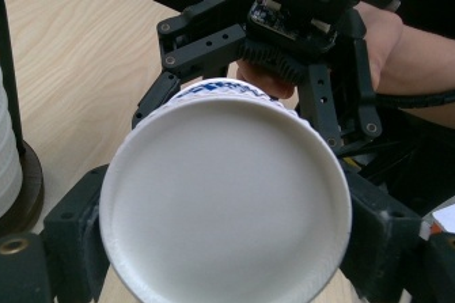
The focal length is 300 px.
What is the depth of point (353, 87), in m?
0.154
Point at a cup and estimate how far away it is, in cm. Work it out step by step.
Position in the image: (226, 204)
Edge pixels: (137, 126), (311, 299)
Size in pixels = √((311 − 137)² + (299 − 126)²) = 245 px
Real size ≈ 5.6 cm
Distance from the camera = focal length × real size / size in pixels = 300 × 5.6 / 245 = 6.9 cm
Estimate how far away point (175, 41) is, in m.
0.167
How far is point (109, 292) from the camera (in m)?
0.175
